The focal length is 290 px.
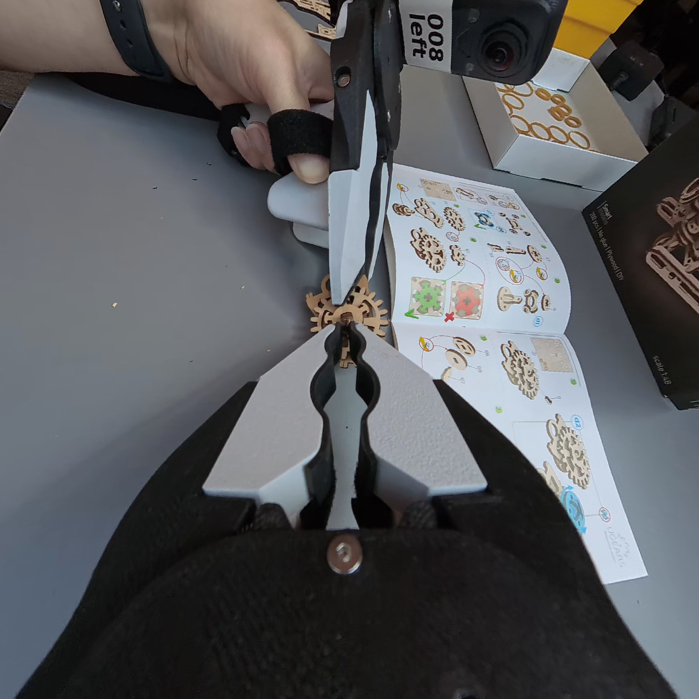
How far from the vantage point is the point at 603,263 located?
274mm

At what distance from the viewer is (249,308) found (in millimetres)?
175

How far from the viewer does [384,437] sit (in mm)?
76

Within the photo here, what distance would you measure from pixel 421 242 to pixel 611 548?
21.9 centimetres

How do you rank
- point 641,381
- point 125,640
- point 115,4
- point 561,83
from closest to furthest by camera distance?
point 125,640
point 115,4
point 641,381
point 561,83

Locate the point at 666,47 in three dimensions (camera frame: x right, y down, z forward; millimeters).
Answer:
(1761, -1680, 1629)

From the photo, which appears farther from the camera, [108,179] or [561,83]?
[561,83]

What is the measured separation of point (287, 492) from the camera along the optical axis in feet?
0.219

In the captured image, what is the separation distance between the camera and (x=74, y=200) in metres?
0.173

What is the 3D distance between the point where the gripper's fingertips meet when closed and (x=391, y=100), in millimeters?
137

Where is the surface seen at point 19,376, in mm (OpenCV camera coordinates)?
(-152, 12, 135)

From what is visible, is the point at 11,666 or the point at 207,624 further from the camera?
the point at 11,666

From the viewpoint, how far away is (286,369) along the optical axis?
10.1 centimetres

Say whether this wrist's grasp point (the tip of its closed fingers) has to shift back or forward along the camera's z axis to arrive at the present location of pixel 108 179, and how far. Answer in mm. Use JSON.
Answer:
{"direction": "forward", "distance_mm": 30}

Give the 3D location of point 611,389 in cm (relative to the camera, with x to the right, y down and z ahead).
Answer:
(19.4, 3.0, 21.8)

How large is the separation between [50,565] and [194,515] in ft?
0.376

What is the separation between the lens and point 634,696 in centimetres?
3.8

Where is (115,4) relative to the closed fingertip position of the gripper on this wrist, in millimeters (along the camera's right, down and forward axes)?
(-128, -178, 9)

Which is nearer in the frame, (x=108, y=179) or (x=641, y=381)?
(x=108, y=179)

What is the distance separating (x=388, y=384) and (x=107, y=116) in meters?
0.269

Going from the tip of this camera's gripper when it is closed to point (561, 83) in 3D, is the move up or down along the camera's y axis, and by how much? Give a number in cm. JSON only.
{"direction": "up", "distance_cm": 33.1}

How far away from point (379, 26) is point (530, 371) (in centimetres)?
21.1

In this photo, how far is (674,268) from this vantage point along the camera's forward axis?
0.731ft

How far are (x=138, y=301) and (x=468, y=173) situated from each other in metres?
0.290

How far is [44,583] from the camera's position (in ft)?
0.371

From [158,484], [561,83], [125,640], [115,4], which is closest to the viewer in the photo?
[125,640]

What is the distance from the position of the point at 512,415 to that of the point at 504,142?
0.824ft
